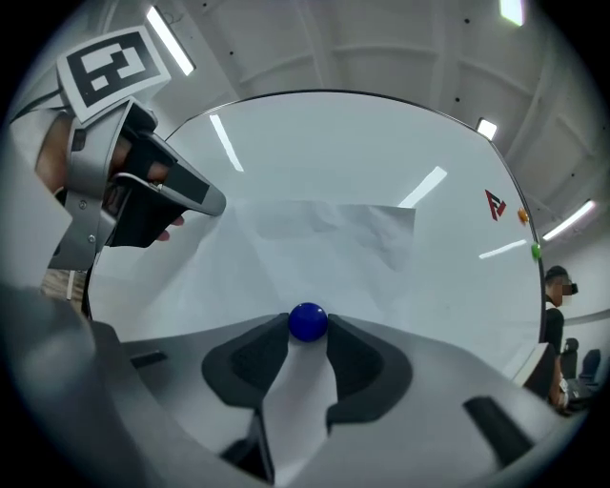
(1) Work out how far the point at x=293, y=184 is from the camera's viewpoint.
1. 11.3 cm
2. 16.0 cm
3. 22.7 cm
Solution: 2.
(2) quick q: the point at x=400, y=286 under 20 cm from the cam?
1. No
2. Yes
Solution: 2.
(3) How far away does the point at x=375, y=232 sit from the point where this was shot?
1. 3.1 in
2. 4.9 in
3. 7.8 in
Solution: 2.
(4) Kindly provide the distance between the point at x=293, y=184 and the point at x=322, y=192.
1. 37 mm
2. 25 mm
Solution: 1.
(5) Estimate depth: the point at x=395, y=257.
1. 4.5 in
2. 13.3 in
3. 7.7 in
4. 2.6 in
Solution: 1.
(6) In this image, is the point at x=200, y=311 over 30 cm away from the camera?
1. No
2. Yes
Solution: 1.
